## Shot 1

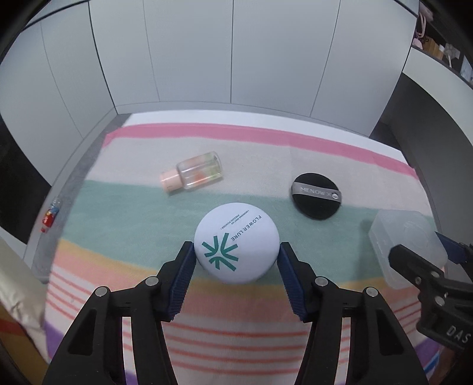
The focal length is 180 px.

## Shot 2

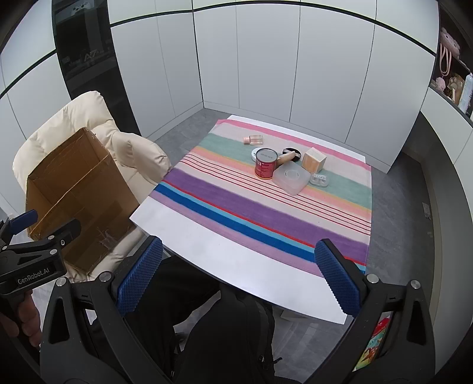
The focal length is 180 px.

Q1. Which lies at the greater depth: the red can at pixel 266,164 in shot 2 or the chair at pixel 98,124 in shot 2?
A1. The chair.

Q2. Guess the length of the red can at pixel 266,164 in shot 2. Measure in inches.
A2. ~3.1 inches.

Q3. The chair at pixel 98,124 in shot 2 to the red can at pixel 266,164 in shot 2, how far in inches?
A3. ~25.7 inches.

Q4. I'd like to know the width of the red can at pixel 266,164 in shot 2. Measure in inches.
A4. ~2.0 inches.

